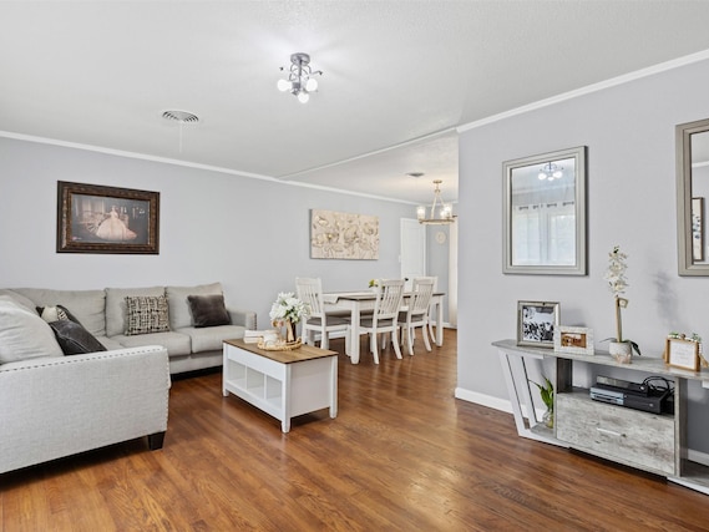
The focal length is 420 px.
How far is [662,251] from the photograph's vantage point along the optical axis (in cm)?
258

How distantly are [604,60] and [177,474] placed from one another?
3.42 m

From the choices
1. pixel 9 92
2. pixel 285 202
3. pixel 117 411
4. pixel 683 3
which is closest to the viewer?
pixel 683 3

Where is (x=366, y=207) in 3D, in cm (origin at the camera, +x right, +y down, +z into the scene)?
(21, -99, 718)

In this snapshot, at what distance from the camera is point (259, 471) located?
2350 mm

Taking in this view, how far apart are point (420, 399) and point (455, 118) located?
2.40 m

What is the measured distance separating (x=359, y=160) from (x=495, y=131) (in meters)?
1.78

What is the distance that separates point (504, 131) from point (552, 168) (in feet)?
1.77

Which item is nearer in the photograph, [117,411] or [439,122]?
[117,411]

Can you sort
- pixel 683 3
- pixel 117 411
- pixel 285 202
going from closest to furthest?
1. pixel 683 3
2. pixel 117 411
3. pixel 285 202

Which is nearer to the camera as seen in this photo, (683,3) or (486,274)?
(683,3)

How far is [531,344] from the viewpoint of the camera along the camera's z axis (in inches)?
113

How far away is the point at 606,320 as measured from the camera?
2.82 m

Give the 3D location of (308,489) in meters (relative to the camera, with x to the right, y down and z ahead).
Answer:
(-0.24, 1.15, 2.17)

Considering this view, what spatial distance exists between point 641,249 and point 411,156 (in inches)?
104

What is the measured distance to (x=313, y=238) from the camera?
6355 millimetres

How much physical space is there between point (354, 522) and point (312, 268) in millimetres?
4675

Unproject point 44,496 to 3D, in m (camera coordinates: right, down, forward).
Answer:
(-1.54, 1.14, 2.07)

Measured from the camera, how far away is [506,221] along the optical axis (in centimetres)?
334

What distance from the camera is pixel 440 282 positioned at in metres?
8.03

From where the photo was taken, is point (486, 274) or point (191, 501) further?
point (486, 274)

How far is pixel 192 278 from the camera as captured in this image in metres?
5.10

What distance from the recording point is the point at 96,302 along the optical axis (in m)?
4.17
